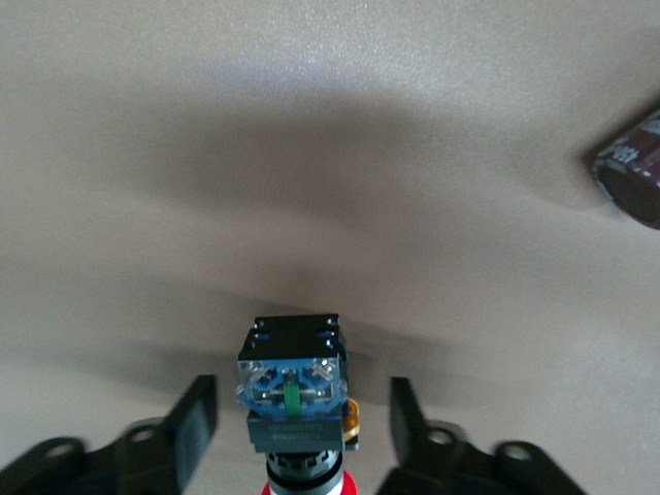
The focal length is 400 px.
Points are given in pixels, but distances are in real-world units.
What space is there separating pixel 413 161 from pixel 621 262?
8.5cm

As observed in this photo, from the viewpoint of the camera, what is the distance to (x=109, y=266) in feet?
0.476

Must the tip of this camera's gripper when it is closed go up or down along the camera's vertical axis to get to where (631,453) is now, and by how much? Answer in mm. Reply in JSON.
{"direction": "down", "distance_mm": 29}

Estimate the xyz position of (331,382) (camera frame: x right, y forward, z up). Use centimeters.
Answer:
(0.0, 13.1, -4.4)

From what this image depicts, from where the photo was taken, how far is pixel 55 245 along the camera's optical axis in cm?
14.3

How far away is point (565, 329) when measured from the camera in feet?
0.499

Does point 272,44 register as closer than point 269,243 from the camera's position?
Yes

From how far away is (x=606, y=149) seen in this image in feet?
0.392

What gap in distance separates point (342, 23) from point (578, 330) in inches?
5.46

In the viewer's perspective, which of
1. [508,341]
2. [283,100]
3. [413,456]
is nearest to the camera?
[413,456]

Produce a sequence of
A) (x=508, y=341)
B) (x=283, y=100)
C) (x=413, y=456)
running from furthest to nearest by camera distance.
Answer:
(x=508, y=341)
(x=283, y=100)
(x=413, y=456)

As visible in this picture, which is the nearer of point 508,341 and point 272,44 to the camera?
point 272,44

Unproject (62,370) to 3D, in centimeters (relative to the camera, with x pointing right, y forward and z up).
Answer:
(-11.0, 16.1, -4.9)

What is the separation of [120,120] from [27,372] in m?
0.113

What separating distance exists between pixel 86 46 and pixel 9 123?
1.46 inches

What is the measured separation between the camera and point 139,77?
12.4 centimetres

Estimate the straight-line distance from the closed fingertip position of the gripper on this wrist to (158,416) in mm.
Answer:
64

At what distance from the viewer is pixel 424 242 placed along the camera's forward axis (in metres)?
0.141

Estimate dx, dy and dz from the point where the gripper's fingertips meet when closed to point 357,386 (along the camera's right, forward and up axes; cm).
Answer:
(2.1, -0.2, 0.4)

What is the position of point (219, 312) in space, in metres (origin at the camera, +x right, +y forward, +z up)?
(-0.043, 0.151, -0.024)

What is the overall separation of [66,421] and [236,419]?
7.3 centimetres

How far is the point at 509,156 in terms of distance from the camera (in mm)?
131

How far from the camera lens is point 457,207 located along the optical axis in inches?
5.38

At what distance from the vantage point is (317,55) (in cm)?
12.1

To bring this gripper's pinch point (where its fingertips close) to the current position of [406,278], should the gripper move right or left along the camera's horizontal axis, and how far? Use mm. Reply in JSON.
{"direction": "right", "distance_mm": 38}

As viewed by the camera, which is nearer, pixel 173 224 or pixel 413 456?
pixel 413 456

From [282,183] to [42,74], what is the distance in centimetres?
8.1
